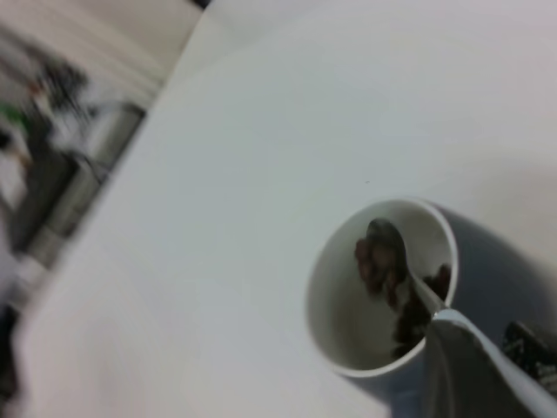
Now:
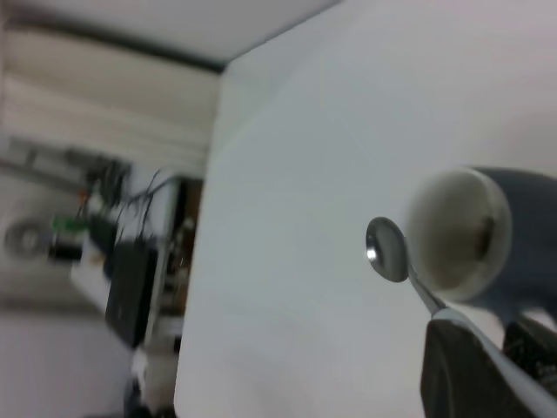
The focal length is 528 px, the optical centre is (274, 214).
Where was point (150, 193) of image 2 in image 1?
[94, 110]
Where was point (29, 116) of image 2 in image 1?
out of view
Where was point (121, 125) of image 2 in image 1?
[72, 18]
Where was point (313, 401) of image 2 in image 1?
[159, 403]
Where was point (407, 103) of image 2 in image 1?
[385, 109]
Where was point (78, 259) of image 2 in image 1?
[4, 151]
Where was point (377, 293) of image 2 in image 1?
[270, 313]
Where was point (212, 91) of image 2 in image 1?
[190, 24]
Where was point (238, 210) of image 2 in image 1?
[167, 161]
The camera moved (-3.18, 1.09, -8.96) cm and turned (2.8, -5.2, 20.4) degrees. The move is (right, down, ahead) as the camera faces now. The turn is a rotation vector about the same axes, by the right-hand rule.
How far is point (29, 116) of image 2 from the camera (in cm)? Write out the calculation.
Match in image 1: out of view, so can't triangulate
Depth ≈ 80.4 cm
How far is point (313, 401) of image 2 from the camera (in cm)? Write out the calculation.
Match in image 1: (159, 403)
Lens distortion: small
Corrected for the turn = (159, 403) rotated by (-2.8, 5.2, -20.4) degrees = (283, 450)
Shift in y = 450 - 401 = 49 px
Pixels from centre = 450 - 214 = 236 px
Depth = (focal length * move down - pixels from centre * move ahead) / shift = (528 * 1.09 - 236 * (-8.96)) / 49 = (575.52 - (-2114.56)) / 49 = 2690.08 / 49 = 54.9 cm
